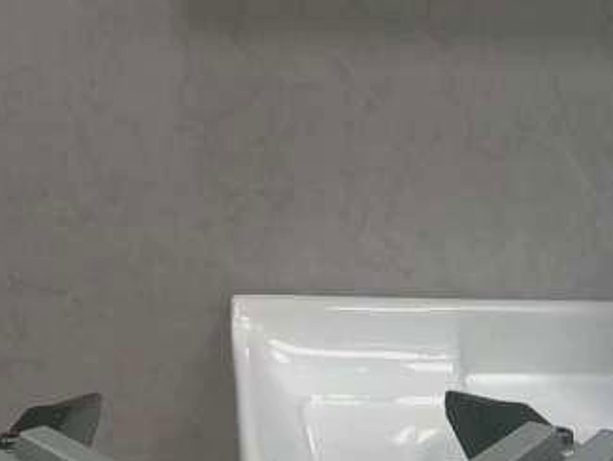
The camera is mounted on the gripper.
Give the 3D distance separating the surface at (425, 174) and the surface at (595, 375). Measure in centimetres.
25.2 centimeters.
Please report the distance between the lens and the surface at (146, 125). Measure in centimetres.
64.4 centimeters.
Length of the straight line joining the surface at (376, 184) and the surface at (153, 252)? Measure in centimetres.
21.3 centimeters.
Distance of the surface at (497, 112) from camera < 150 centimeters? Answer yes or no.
Yes.
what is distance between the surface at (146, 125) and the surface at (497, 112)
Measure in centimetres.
31.4 centimeters.
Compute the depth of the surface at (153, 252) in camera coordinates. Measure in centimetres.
67.3 centimeters.
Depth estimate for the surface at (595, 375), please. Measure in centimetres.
72.5 centimeters.
